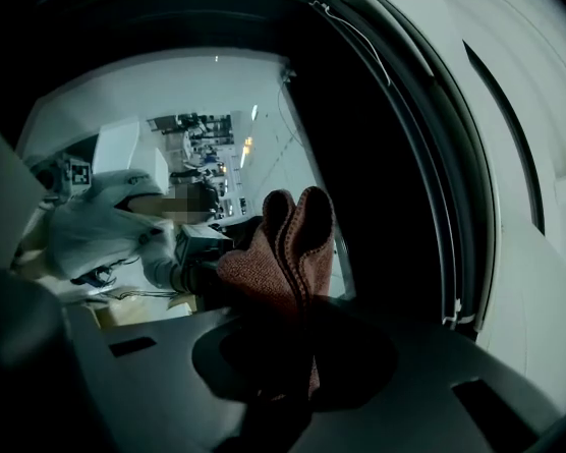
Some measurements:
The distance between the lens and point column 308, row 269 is 95 millimetres.
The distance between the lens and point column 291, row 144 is 2314 millimetres.
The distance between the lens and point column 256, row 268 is 89 millimetres.
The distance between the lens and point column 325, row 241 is 97 millimetres.
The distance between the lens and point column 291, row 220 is 98 millimetres.
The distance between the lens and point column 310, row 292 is 91 millimetres.
